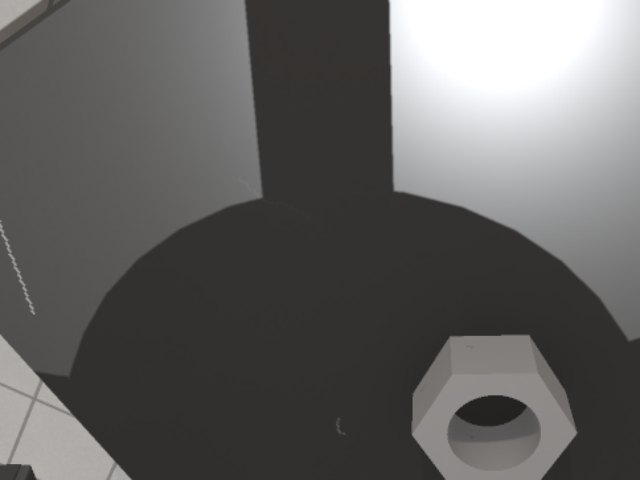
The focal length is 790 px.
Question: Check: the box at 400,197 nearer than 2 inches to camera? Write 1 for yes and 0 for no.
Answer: 0

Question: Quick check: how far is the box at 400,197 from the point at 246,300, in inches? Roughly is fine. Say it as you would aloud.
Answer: one inch

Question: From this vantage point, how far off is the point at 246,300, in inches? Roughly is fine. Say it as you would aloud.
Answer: four inches

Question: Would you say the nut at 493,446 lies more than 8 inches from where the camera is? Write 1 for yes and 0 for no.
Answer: 0

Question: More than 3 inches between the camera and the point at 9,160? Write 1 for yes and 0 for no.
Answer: 1

